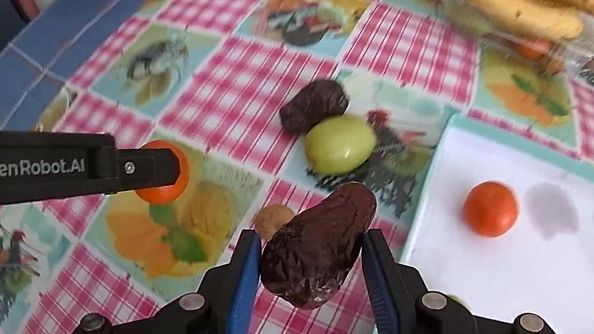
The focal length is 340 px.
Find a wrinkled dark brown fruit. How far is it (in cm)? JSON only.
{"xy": [308, 259], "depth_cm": 10.8}
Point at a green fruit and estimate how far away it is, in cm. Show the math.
Pixel: (341, 143)
Edge pixels: (305, 153), (375, 136)
Apparent span = √((375 - 305)² + (153 - 136)²) = 72 px
Physical span ≈ 5.0 cm
Depth = focal length × physical span / apparent span = 340 × 5.0 / 72 = 23.6 cm
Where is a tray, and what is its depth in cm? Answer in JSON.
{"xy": [583, 222], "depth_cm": 20.4}
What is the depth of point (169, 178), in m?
0.153
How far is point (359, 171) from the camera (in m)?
0.247
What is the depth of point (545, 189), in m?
0.223
